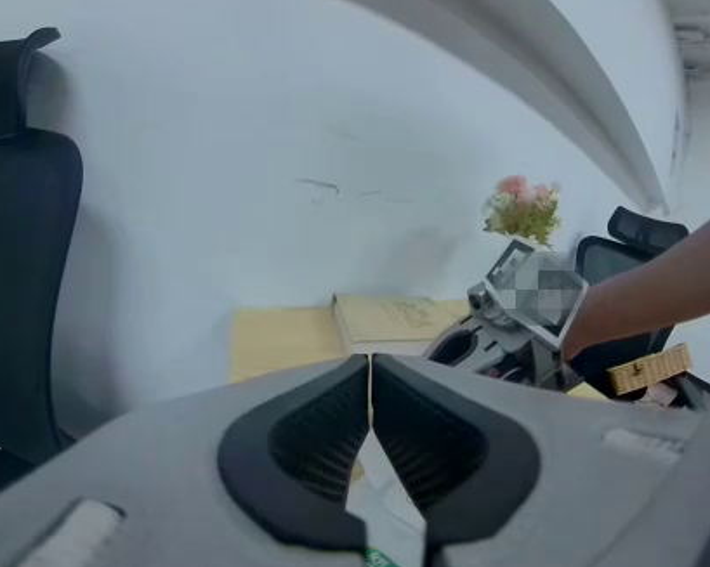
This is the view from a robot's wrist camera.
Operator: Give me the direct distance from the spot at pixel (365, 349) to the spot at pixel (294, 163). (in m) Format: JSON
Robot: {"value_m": 0.333}
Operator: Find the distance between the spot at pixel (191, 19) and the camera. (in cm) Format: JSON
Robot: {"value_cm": 24.3}
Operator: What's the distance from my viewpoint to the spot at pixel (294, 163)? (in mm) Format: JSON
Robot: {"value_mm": 414}
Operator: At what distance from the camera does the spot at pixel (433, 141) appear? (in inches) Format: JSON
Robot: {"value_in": 19.0}
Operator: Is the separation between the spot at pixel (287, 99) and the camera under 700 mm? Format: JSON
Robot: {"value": true}
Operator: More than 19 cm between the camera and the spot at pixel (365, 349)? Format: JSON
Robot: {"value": true}
